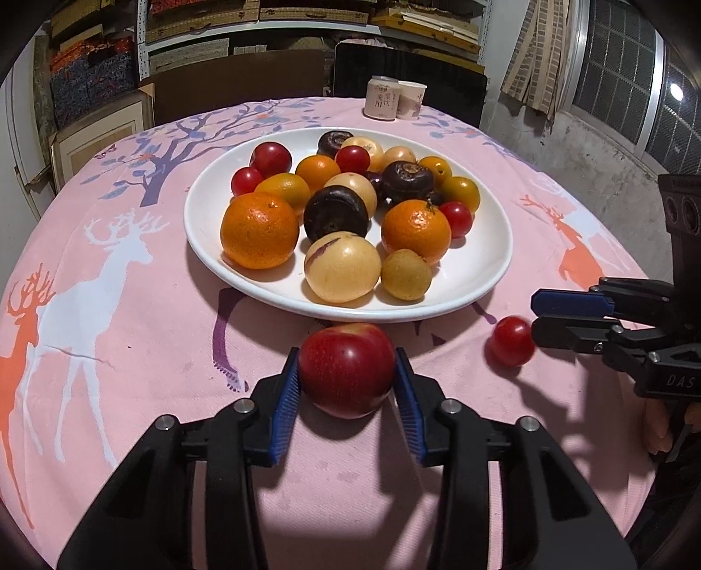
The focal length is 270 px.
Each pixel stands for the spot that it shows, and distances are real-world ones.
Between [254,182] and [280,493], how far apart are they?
202 millimetres

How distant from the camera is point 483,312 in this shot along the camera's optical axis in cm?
16.5

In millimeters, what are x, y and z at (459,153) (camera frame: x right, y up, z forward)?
(183, 220, 370)

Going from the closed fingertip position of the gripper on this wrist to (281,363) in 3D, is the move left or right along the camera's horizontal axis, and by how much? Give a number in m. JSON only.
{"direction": "left", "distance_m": 0.033}

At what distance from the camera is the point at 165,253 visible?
0.170m

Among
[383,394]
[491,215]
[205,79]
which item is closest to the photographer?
[383,394]

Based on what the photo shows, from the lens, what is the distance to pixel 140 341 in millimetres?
123

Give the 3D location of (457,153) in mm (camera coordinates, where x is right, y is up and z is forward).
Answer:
(178, 219, 370)

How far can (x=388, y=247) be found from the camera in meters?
0.164

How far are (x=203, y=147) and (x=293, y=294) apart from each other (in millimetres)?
306

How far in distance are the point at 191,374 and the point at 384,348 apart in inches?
3.93

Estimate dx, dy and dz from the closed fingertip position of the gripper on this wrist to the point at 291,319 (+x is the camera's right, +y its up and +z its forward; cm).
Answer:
(-3.1, 1.8, 1.9)

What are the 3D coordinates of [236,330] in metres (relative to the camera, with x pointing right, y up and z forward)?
(-0.061, -0.023, 0.139)

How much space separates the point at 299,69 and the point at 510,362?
1391mm

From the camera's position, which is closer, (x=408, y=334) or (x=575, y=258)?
(x=408, y=334)

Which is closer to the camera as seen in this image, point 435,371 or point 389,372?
point 389,372

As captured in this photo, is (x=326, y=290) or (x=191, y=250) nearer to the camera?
(x=326, y=290)

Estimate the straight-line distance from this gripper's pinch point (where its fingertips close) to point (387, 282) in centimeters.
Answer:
4.6

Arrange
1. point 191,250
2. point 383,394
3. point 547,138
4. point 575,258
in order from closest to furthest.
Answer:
point 383,394, point 191,250, point 575,258, point 547,138

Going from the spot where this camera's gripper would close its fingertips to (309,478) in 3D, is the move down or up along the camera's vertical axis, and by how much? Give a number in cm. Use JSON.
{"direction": "down", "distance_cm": 4.8}

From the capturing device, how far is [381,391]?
9.6cm

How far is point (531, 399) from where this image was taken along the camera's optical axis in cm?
12.5

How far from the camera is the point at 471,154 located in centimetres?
36.9

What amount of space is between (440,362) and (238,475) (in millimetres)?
120

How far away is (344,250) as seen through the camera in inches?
5.24

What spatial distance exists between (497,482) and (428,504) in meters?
0.039

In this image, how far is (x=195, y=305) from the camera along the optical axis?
5.70 inches
